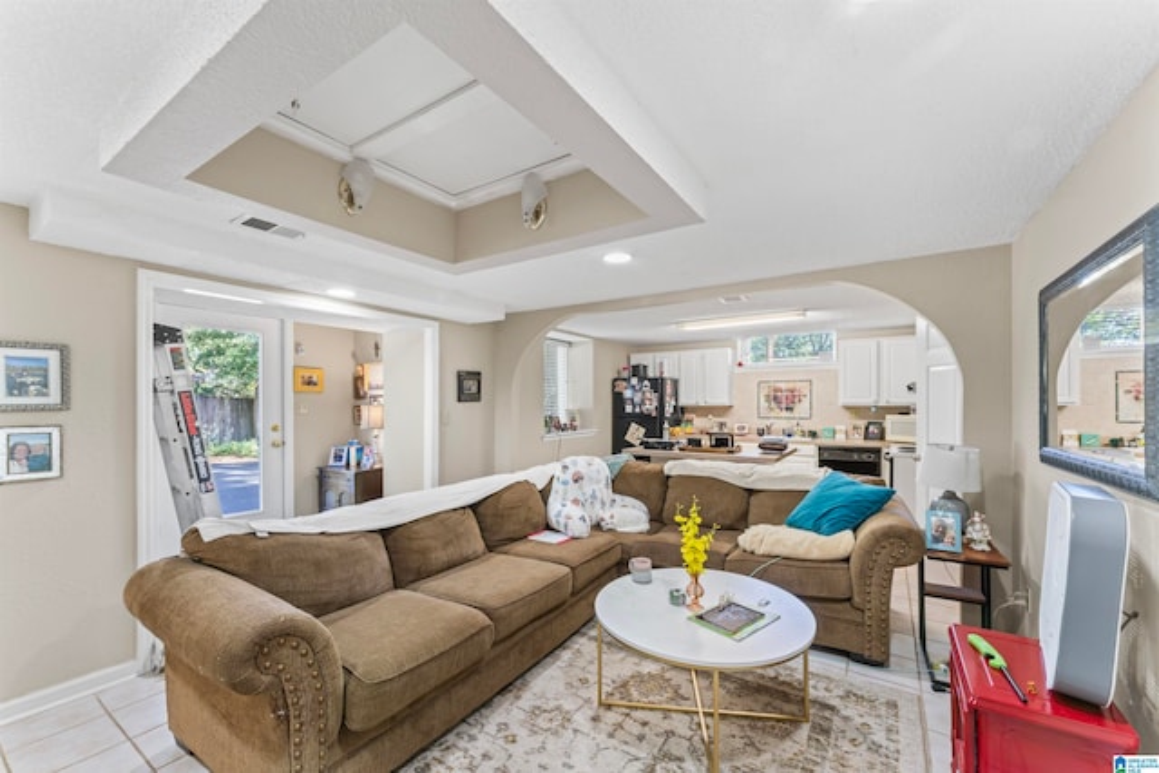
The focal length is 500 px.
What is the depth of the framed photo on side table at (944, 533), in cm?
257.0
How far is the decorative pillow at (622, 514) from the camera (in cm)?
360.5
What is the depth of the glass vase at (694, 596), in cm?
228.7
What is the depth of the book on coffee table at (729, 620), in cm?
207.2
